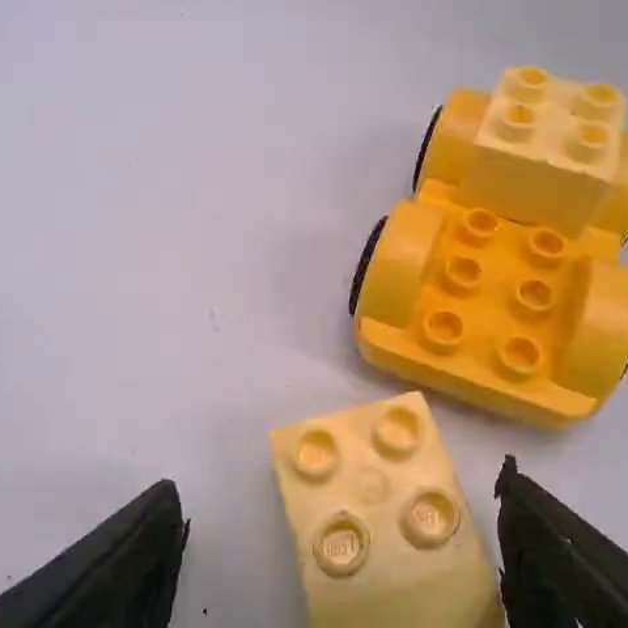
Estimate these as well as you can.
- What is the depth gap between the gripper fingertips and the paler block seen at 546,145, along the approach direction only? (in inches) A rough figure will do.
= 2
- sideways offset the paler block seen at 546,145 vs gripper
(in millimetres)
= right by 47
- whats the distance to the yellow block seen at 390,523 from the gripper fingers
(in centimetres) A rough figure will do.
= 1
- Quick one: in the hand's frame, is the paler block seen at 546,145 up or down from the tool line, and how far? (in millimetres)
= up by 57
